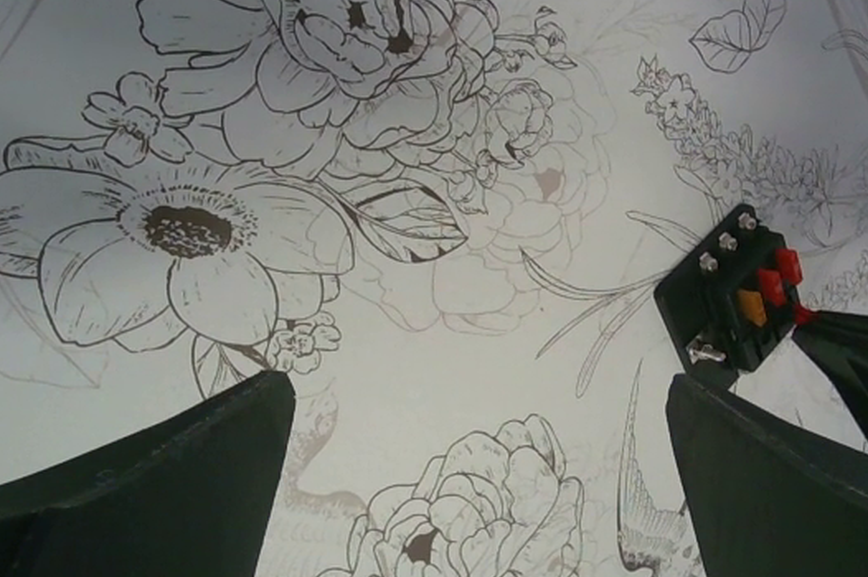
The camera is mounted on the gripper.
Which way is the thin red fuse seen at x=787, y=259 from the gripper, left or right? right
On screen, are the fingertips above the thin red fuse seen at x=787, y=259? no
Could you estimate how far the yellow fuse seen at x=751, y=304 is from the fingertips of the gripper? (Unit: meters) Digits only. 0.200
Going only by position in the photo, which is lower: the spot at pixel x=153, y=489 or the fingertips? the spot at pixel x=153, y=489
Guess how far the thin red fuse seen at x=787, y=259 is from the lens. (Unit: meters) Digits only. 0.308
